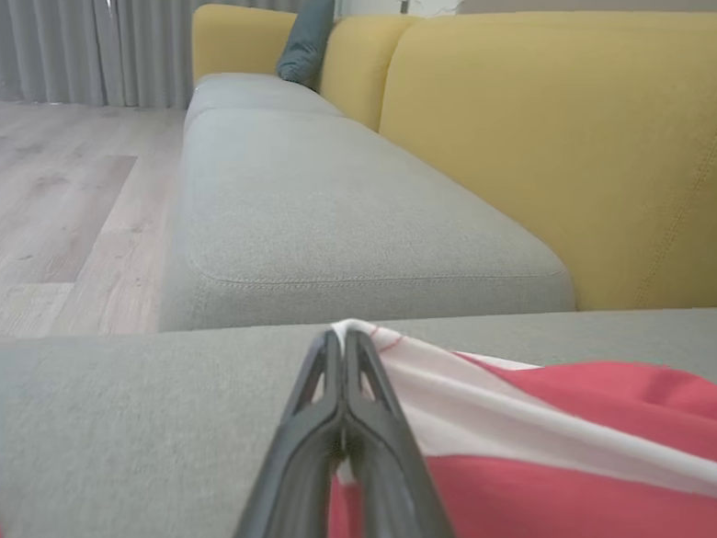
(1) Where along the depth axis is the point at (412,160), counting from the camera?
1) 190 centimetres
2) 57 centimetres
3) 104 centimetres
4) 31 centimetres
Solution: 3
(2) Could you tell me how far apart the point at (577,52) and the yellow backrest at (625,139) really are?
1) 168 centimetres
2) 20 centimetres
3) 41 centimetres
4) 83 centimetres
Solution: 2
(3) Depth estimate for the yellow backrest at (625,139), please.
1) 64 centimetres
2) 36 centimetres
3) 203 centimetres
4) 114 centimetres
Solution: 1
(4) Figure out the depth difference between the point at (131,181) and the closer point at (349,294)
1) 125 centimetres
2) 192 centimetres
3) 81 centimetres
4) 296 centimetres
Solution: 1
